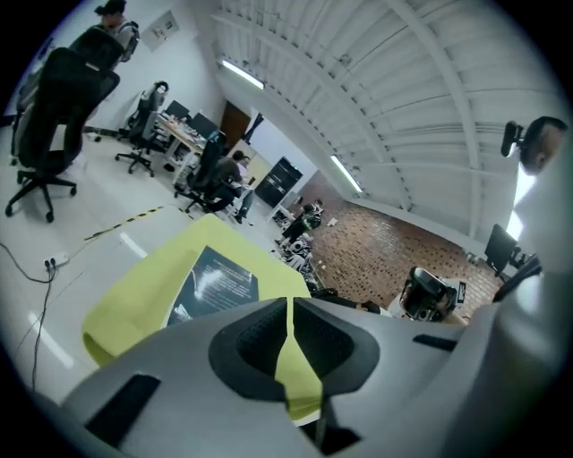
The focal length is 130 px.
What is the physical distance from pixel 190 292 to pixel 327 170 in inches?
173.81

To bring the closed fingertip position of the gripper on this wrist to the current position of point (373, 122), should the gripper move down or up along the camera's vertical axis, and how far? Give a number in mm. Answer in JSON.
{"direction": "up", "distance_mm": 1791}

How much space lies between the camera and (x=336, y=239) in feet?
12.608

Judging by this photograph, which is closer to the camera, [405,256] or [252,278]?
[252,278]

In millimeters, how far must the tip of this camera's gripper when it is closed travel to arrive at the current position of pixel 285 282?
518

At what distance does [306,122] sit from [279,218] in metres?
3.863

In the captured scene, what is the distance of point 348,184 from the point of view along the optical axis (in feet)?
13.404

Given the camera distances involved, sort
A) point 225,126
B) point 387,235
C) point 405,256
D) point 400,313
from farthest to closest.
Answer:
point 225,126
point 387,235
point 405,256
point 400,313

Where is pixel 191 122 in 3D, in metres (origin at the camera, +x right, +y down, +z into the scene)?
(-2.037, -2.254, 1.963)

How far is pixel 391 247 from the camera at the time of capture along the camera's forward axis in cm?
238.7

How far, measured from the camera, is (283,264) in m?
0.738

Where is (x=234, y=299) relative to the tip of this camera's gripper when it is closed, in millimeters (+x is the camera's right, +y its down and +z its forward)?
(-131, 98, 158)

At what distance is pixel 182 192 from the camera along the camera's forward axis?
5.573ft

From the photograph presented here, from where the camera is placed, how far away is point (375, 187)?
3.184 meters

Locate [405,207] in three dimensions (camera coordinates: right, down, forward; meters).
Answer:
(2.568, -0.533, 2.457)

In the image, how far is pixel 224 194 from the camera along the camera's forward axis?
1910mm

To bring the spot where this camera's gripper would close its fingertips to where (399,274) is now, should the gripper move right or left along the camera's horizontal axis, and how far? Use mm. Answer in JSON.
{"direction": "right", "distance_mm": 1958}

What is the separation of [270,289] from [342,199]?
491.0cm

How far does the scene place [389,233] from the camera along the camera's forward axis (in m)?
2.591

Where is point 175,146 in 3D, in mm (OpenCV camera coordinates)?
(-2570, -1903, 2187)

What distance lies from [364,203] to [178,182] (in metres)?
4.551

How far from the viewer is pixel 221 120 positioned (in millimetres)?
4328

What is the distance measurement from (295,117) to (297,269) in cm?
358.7

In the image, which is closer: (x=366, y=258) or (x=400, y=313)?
(x=400, y=313)

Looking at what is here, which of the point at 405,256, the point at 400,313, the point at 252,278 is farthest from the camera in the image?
the point at 405,256

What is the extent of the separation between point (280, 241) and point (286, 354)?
11.383 ft

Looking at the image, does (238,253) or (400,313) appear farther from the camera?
(400,313)
